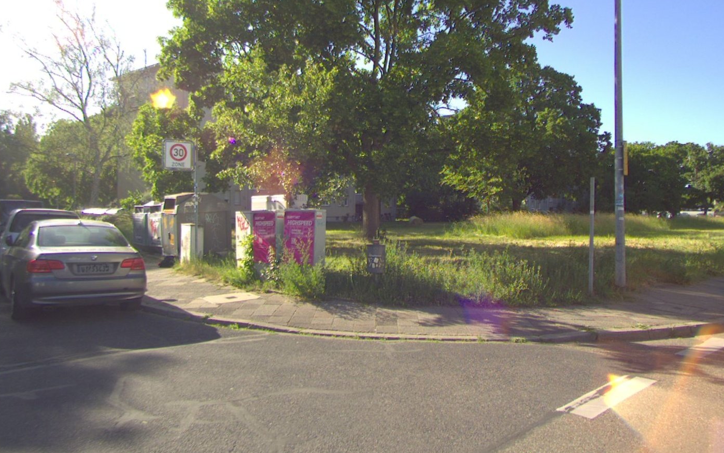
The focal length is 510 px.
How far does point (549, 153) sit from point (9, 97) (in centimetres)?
4132

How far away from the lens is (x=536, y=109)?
175 ft

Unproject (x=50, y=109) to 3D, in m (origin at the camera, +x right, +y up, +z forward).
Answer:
(-21.66, 7.81, 34.31)

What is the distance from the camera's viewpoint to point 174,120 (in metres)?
18.7

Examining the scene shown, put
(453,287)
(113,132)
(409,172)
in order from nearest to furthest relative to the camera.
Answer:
1. (453,287)
2. (113,132)
3. (409,172)

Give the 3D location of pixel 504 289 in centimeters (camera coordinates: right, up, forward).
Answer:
(219, -93, 816)

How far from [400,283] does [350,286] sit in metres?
0.85

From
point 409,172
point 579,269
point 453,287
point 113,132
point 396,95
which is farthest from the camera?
point 409,172

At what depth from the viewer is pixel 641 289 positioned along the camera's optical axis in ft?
29.0

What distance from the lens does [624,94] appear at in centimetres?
945

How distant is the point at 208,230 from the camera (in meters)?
14.0

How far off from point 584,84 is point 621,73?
4703 cm

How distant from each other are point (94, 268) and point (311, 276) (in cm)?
322

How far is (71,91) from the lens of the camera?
3453cm

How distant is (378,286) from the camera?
28.3 feet

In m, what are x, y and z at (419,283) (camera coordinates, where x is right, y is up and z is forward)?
(0.93, -0.90, 8.58)

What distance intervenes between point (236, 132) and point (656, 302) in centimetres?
794

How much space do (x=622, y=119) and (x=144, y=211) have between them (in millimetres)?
13281

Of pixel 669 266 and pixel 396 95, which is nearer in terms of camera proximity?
pixel 669 266

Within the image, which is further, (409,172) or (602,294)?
(409,172)

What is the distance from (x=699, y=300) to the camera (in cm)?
899

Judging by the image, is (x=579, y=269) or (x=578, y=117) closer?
(x=579, y=269)

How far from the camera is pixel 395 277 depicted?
8644 mm
